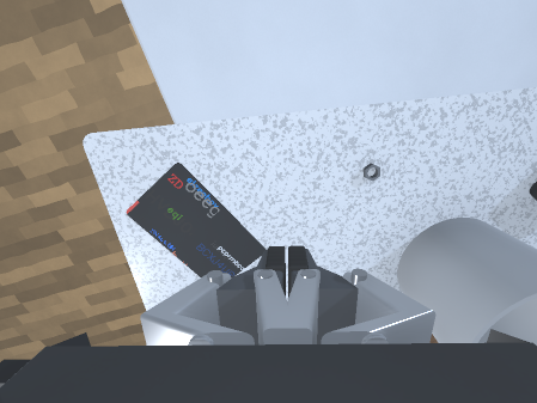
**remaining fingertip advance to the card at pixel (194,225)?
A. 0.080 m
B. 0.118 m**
A

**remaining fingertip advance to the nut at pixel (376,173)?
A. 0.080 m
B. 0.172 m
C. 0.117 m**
A

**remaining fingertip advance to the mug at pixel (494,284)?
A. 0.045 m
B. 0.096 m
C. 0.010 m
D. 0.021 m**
D

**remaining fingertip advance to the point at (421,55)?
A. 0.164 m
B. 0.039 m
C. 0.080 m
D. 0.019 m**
C

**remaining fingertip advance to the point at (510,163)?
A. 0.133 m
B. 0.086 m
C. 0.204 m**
B

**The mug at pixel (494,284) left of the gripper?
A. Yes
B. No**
B

